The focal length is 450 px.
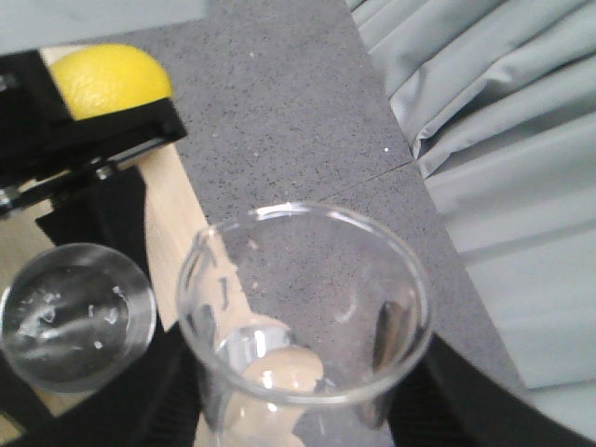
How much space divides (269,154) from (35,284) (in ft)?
0.930

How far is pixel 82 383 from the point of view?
13.8 cm

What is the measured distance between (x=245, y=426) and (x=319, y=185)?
0.354 meters

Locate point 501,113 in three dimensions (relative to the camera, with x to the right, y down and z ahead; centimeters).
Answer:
(20.4, -10.3, 47.0)

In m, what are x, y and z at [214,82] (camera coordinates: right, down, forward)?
(-0.074, -0.112, 0.389)

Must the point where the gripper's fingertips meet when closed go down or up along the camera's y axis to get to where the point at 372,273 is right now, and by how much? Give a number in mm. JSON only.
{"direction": "up", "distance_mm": 18}

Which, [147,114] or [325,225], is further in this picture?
[147,114]

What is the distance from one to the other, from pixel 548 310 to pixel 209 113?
1.408 ft

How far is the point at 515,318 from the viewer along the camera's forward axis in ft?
1.798

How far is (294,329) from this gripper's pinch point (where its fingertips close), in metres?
0.010

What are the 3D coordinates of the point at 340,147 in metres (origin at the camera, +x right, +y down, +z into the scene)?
(0.040, -0.069, 0.477)

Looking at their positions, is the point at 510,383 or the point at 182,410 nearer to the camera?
the point at 182,410

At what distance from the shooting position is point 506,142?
0.489m

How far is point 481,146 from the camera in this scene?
0.505 metres

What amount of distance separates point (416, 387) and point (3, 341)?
0.113 m

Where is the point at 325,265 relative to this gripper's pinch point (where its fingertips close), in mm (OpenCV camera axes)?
(5, -19, -6)

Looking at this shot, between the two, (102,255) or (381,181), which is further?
(381,181)

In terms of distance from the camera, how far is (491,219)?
1.791 feet

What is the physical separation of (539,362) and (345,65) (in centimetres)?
41.4

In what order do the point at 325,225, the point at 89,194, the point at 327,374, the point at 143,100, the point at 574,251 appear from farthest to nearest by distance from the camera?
the point at 574,251, the point at 143,100, the point at 89,194, the point at 327,374, the point at 325,225

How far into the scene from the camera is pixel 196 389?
0.098 m

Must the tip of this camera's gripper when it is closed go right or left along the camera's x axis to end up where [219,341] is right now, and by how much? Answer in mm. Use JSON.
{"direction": "left", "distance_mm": 23}

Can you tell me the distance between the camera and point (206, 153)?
1.189ft

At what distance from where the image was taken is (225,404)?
0.090 metres

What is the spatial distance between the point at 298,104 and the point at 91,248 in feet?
1.098

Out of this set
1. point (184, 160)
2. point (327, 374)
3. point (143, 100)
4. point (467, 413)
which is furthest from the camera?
point (184, 160)

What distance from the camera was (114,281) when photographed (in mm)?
153
